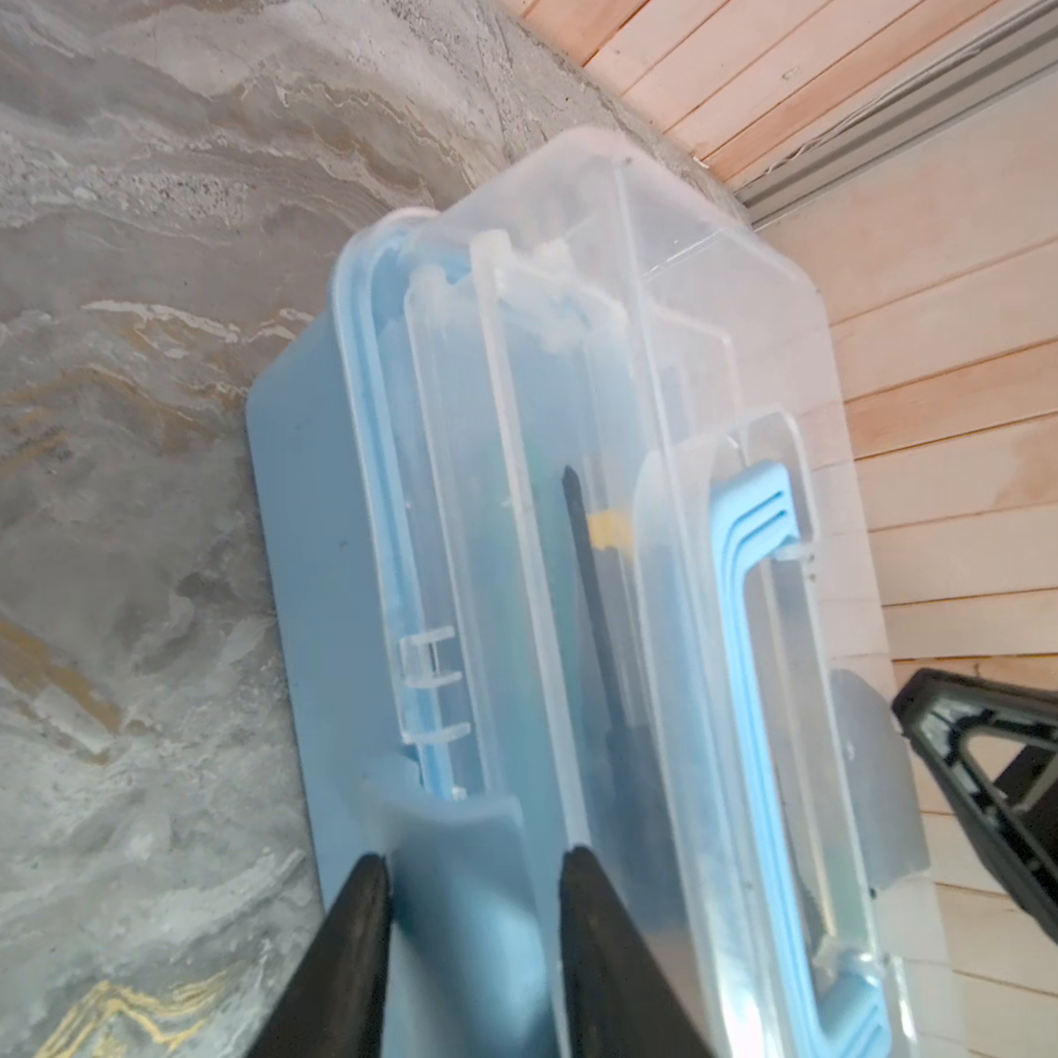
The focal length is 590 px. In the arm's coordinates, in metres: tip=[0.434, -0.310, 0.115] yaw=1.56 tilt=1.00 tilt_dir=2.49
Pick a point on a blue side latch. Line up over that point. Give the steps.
Blue side latch: pixel (450, 844)
Where the gripper would land: (470, 889)
Gap right in the image ≈ -0.004 m
Gap up in the image ≈ 0.007 m
Image right, in the arm's axes = (cos(yaw), sin(yaw)) = (cos(1.56), sin(1.56)) = (0.011, 1.000)
Image up, in the arm's axes = (-sin(yaw), cos(yaw)) = (-1.000, 0.011)
Move = gap right × image right + gap up × image up = -0.004 × (0.011, 1.000) + 0.007 × (-1.000, 0.011) = (-0.007, -0.004) m
Target = tip + move = (0.434, -0.310) + (-0.007, -0.004) = (0.427, -0.314) m
Distance to move = √((-0.007)² + (-0.004)²) = 0.008 m
Lined up already (within 0.02 m)? 0.008 < 0.02, so yes
